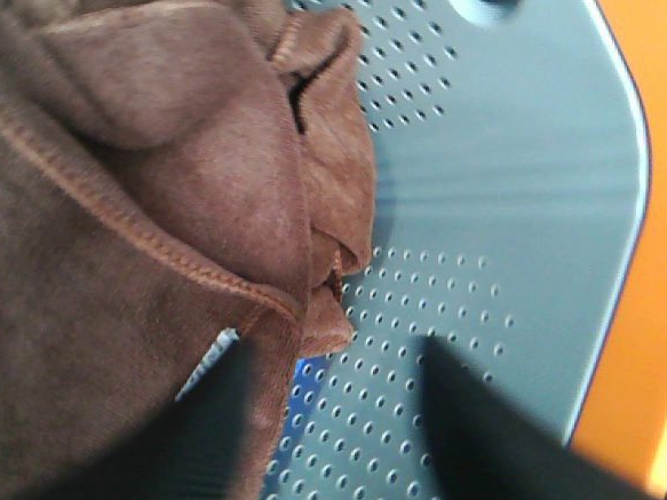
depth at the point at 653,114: 0.177 m
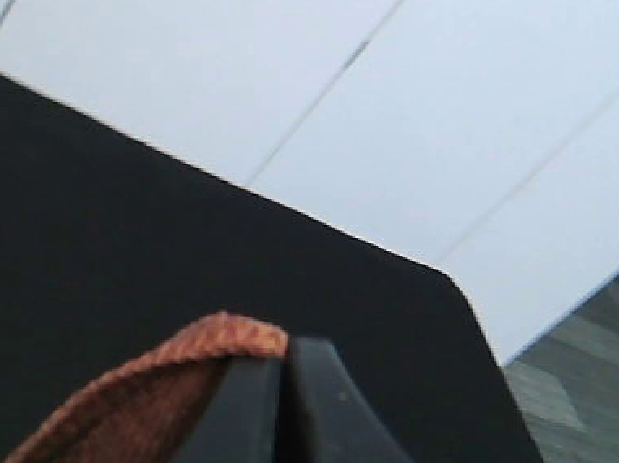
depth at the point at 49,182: 0.887 m
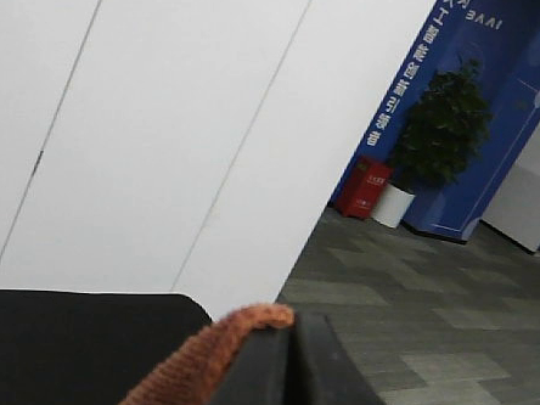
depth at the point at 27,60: 0.864 m
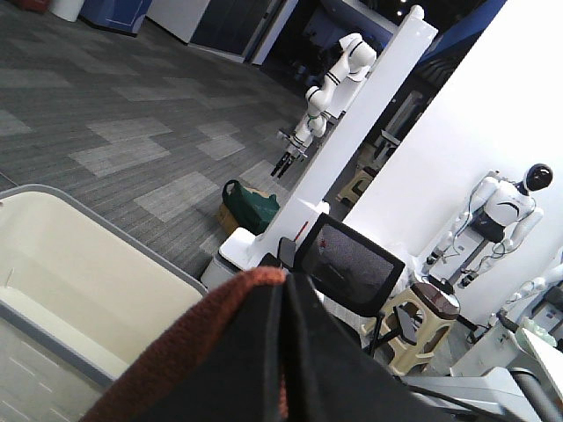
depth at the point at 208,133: 3.814 m
